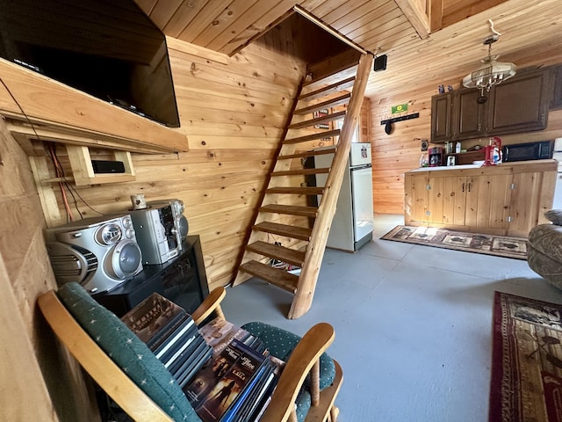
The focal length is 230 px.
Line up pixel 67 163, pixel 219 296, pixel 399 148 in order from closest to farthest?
pixel 219 296, pixel 67 163, pixel 399 148

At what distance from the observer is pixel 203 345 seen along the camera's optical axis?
2.68 ft

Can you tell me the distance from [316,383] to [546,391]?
1233mm

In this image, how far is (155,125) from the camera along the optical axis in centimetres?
130

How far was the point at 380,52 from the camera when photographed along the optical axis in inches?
94.3

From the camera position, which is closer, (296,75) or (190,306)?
(190,306)

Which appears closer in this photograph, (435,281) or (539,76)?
(435,281)

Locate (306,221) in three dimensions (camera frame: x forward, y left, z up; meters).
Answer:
(3.32, -0.37, -0.15)

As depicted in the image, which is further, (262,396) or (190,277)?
(190,277)

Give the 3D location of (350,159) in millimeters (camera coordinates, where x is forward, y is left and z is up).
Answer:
(2875, -889, 655)

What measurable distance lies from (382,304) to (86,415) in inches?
74.7

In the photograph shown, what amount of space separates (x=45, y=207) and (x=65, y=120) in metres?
1.04

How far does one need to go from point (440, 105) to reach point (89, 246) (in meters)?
5.07

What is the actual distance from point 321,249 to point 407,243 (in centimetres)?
190

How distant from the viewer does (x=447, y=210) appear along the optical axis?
357 centimetres

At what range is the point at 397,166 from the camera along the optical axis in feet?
15.8

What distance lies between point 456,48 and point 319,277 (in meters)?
3.49

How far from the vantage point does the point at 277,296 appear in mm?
2213

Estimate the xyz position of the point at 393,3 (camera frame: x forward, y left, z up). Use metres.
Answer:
(1.67, -0.83, 1.53)

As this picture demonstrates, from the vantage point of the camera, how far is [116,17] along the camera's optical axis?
49.3 inches

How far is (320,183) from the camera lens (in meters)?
3.21

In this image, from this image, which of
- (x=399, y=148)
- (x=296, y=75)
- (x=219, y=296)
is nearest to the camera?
(x=219, y=296)

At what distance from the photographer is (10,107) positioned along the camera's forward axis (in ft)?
1.74
